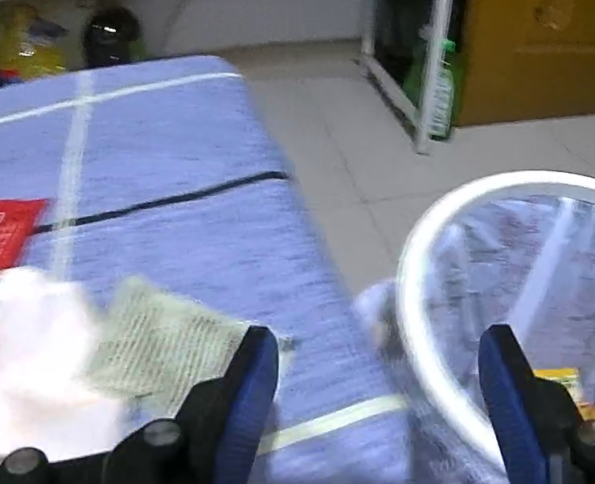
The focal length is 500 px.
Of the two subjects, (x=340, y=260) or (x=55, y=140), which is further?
(x=340, y=260)

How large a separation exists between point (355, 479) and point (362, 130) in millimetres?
1018

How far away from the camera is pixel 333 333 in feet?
0.703

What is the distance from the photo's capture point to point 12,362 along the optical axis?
6.37 inches

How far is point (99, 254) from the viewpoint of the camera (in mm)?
251

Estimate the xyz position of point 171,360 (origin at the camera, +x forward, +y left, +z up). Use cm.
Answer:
(19.0, 5.1, -4.7)

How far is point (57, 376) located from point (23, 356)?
0.015m

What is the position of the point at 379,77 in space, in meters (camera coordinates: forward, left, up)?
(1.219, -0.205, 0.425)

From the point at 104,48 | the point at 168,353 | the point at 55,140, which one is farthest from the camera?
the point at 104,48

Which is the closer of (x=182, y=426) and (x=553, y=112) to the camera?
(x=182, y=426)

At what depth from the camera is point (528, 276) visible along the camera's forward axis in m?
0.341

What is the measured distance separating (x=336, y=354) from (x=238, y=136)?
17.9cm

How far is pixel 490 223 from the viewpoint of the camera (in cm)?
32.4

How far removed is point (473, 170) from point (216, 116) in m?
0.794

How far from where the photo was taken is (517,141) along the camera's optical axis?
108.9 centimetres

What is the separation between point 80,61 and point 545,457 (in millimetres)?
1249

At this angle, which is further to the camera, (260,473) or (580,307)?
(580,307)

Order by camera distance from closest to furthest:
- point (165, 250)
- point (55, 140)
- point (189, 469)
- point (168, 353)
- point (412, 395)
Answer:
point (189, 469)
point (168, 353)
point (412, 395)
point (165, 250)
point (55, 140)

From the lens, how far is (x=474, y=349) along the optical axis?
385 mm

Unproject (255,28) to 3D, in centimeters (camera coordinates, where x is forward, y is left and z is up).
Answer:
(122.0, 12.5, 55.7)

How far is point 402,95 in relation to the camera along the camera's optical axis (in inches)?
44.07

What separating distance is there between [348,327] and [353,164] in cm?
83.5

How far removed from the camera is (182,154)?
31.3cm
